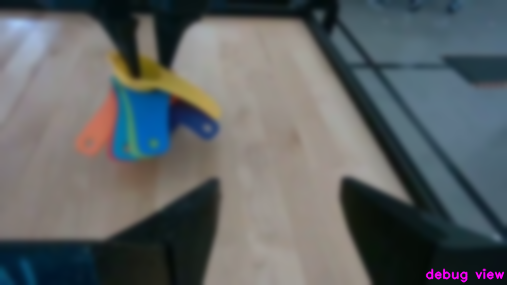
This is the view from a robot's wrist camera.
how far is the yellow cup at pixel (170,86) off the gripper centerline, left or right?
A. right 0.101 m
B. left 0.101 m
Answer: B.
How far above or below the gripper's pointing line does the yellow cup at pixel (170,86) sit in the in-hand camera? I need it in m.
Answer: Up 0.018 m.
